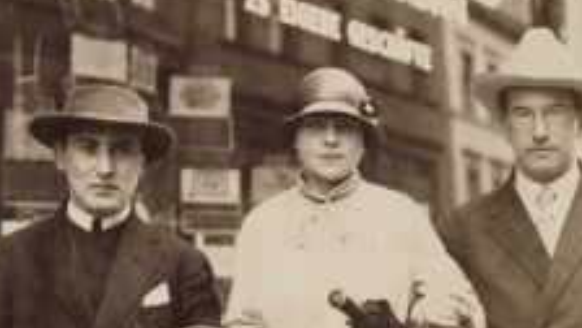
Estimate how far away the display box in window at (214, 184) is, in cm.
402.0
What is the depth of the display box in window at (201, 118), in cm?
404.3
